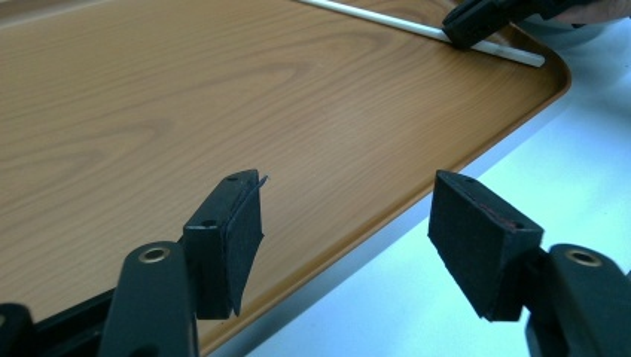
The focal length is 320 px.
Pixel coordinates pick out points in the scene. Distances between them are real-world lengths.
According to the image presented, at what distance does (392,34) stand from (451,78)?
0.194 feet

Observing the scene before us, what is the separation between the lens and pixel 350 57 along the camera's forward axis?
23.7 centimetres

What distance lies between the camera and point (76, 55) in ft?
0.692

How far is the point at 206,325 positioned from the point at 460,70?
237mm

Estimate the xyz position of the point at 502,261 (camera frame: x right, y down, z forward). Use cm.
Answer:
(4.2, 1.8, 7.2)

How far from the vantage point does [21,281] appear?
141 mm

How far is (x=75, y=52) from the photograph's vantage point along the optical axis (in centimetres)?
21.2

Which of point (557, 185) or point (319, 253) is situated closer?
point (319, 253)

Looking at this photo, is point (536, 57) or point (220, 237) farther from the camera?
point (536, 57)

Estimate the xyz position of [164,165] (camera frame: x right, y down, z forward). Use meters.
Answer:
(-0.083, -0.007, 0.177)

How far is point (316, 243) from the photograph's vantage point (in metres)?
0.163

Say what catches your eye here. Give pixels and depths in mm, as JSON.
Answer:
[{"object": "white stick", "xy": [389, 20], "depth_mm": 262}, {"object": "white cover", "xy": [566, 171], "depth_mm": 207}]

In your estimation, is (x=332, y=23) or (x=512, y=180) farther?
(x=332, y=23)

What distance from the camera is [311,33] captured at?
24.6 centimetres

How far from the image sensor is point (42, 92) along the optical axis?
193mm

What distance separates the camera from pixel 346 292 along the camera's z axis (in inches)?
6.10

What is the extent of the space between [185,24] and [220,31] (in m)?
0.027

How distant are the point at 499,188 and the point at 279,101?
0.146 meters
